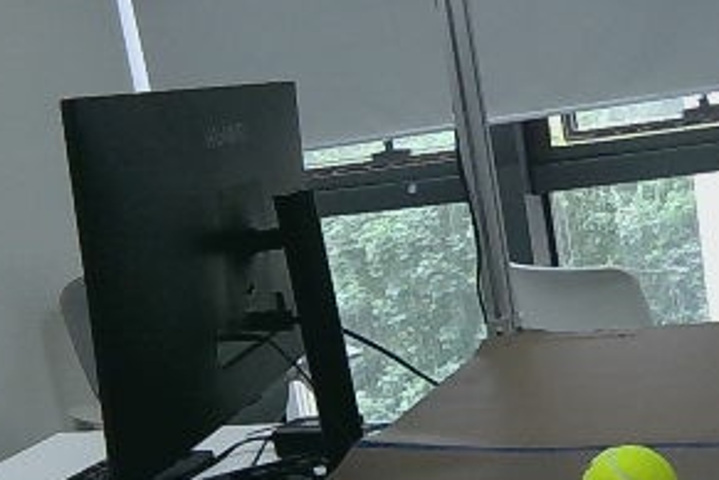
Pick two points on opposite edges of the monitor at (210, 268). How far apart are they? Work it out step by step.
Actual span ≈ 31.3 cm
Endpoints: (188, 91), (230, 419)
Span in the image = sqrt((230 - 188)^2 + (419 - 91)^2) = 331 px
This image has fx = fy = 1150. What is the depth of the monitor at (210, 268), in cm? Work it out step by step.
Depth = focal length * actual span / span in the image = 1150 * 31.3 / 331 = 108.7 cm
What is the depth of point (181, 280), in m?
1.02
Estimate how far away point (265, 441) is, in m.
1.33
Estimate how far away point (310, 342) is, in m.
1.14
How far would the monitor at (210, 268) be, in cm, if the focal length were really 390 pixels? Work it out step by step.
Depth = focal length * actual span / span in the image = 390 * 31.3 / 331 = 36.9 cm
